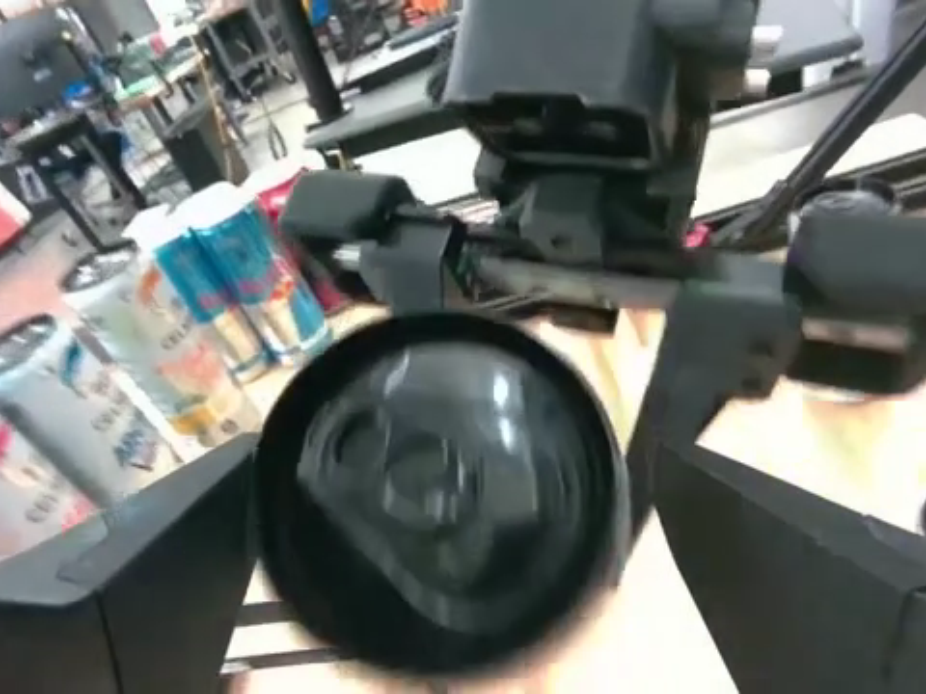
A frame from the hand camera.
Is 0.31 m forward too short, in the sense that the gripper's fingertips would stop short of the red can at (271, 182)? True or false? True
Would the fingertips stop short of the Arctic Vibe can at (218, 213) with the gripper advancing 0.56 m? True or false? False
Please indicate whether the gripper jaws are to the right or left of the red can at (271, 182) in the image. right
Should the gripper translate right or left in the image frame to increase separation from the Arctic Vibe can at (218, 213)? right
